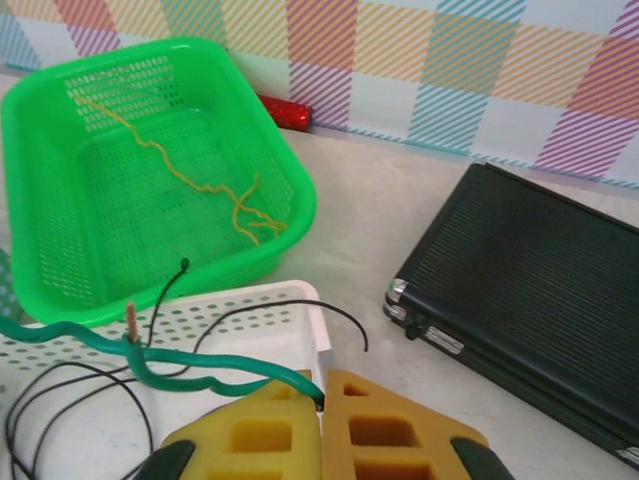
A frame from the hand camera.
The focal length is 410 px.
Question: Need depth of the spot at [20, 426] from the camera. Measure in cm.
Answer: The camera is 35 centimeters from the spot at [20, 426].

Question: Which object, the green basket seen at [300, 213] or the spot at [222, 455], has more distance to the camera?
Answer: The green basket seen at [300, 213] is deeper.

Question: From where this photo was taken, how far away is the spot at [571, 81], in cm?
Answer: I'd estimate 47 centimeters.

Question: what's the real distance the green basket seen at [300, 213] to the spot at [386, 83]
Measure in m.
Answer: About 0.26 meters apart.

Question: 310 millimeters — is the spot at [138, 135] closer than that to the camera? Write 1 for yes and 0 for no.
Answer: 0

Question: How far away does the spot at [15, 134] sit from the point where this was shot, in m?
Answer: Roughly 0.43 meters.

